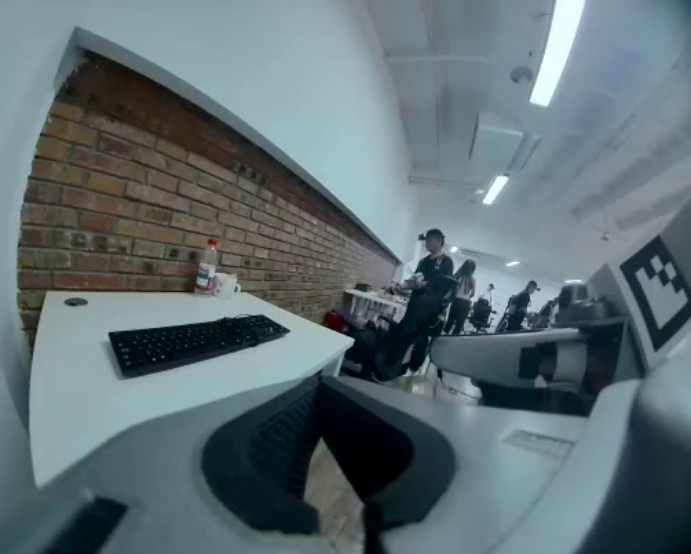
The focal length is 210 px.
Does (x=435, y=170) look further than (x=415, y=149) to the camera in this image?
Yes

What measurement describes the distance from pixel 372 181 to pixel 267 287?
4.339 feet

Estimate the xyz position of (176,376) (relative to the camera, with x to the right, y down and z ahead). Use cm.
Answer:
(-27.7, 17.1, 26.0)

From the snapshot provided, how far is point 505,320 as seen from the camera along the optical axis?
11.666ft

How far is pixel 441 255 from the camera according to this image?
211.5 centimetres

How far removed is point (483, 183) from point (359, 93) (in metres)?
2.81

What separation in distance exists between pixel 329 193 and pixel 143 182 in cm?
97.7

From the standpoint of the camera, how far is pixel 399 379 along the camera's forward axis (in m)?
2.23

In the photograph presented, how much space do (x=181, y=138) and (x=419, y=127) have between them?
106.79 inches

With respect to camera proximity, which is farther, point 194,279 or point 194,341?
point 194,279

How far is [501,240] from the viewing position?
3940 mm

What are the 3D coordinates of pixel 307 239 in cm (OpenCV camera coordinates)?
(-24.9, -25.5, 135.9)

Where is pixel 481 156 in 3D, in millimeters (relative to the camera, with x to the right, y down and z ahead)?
(1889, -1618, 2426)

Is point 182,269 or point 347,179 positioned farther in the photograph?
point 347,179

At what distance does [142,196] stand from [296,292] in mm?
1059

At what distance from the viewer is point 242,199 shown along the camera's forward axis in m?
0.81

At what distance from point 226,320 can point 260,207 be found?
634 millimetres

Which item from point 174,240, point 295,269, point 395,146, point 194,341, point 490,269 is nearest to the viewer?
point 194,341

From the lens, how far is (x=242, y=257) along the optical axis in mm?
896

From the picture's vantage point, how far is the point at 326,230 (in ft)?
5.15

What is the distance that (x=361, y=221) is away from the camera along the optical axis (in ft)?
5.95

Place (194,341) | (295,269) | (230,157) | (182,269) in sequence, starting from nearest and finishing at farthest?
(194,341)
(182,269)
(230,157)
(295,269)

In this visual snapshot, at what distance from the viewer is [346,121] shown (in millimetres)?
1123
